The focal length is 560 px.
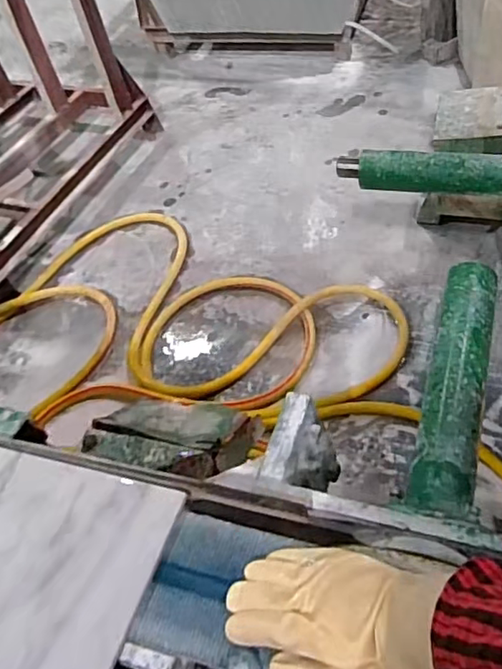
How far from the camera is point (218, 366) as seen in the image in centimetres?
166.9

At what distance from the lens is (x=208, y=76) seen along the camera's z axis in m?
2.454

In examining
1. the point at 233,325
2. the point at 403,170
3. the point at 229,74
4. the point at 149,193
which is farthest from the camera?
the point at 229,74

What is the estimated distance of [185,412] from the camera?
1235 millimetres

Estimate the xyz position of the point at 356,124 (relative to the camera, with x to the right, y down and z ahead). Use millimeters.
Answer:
(415, -840, 2062)

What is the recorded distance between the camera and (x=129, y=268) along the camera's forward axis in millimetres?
1933

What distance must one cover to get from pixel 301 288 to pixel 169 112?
1.154 meters

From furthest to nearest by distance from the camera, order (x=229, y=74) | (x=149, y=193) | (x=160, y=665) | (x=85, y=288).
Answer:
(x=229, y=74) > (x=149, y=193) > (x=85, y=288) > (x=160, y=665)

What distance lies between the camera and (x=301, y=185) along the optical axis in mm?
1965

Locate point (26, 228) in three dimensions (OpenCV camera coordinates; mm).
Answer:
(-708, -380, 1989)

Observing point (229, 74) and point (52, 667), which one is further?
point (229, 74)

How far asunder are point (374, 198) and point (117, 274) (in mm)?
877

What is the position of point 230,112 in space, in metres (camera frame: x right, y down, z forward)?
(-0.082, -0.967, 2.321)

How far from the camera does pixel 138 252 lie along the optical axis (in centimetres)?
197.5

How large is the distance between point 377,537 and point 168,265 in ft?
4.545

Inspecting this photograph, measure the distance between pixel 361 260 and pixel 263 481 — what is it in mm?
1147

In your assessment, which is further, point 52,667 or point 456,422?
point 456,422

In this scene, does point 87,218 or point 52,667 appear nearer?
point 52,667

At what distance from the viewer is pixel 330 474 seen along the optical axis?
858mm

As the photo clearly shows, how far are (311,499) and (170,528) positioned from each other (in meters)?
0.151

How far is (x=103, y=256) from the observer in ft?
6.532

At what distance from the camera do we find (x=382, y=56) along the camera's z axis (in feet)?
7.635

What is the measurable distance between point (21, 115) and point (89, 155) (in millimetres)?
455
